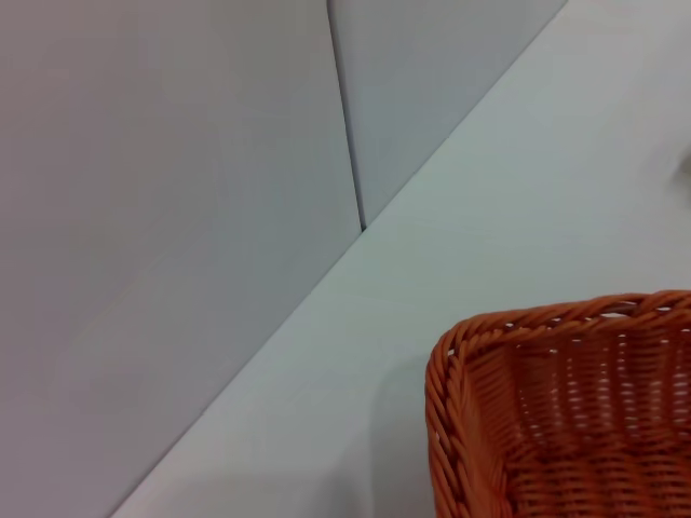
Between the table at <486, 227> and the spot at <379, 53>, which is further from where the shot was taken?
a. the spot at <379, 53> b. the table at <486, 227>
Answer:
b.
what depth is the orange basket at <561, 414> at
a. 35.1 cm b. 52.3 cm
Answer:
a.
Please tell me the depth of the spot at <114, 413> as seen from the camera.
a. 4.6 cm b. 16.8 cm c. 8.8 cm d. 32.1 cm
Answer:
d.
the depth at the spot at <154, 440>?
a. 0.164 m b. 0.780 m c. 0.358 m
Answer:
c.
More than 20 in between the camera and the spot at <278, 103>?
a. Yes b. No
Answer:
b.
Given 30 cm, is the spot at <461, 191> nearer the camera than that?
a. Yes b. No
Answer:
b.
